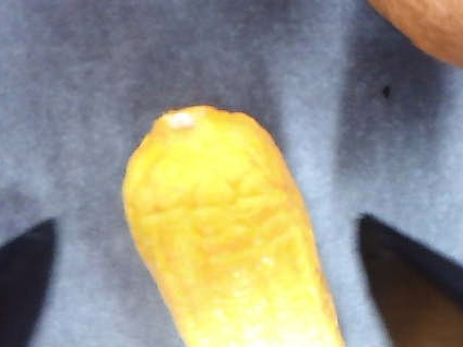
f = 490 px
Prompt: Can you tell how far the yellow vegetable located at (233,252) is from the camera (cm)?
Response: About 11 cm

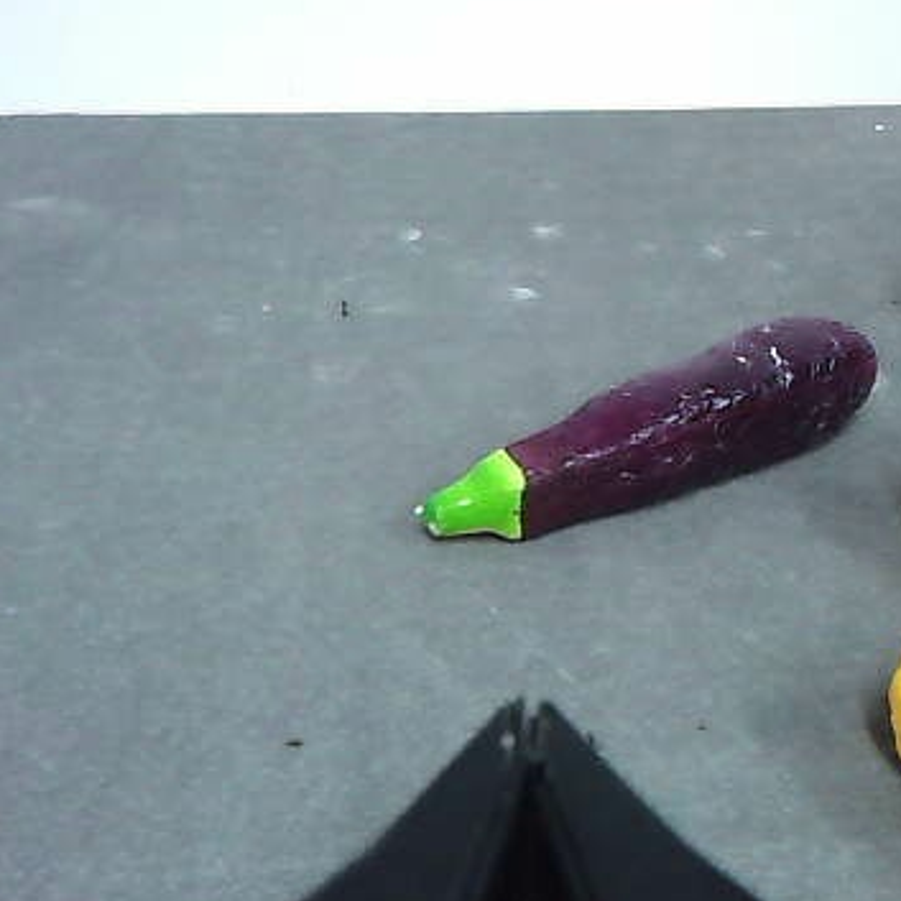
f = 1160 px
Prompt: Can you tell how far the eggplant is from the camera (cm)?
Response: About 36 cm

